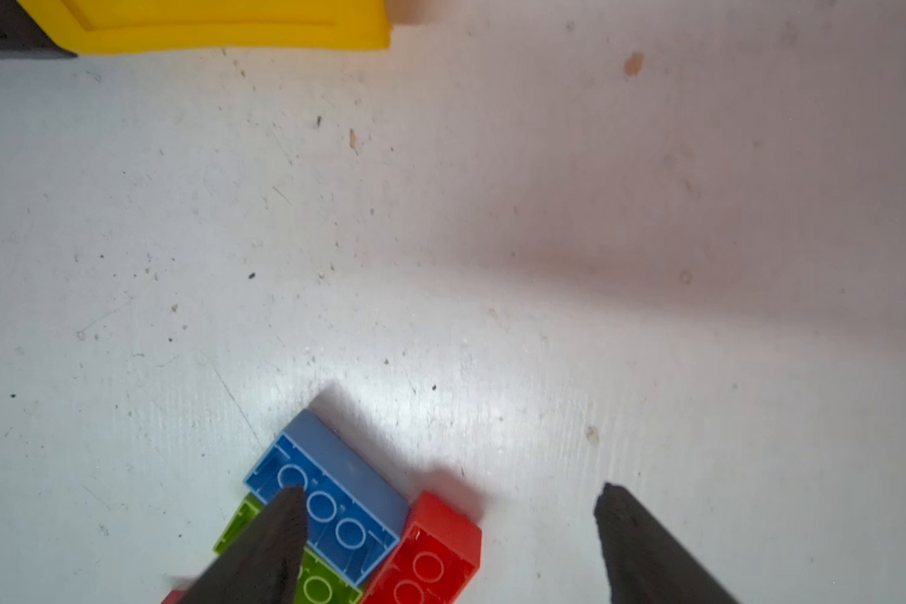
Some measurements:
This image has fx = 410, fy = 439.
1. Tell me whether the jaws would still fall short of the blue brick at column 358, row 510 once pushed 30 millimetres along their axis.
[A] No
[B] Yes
B
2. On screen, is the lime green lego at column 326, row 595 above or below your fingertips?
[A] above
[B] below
B
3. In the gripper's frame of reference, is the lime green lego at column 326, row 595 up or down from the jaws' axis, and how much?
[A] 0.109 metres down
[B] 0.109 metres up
A
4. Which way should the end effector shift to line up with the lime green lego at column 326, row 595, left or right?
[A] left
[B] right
A
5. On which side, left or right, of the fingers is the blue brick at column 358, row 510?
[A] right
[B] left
B
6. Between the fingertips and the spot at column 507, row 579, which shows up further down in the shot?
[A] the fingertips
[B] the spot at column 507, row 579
B
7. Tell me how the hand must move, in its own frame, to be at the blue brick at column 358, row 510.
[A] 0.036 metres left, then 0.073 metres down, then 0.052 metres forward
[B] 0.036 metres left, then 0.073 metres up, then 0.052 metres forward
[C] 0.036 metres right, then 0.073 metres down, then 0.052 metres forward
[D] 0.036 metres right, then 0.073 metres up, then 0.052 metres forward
A
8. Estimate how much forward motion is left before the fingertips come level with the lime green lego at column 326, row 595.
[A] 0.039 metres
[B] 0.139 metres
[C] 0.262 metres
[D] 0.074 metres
A
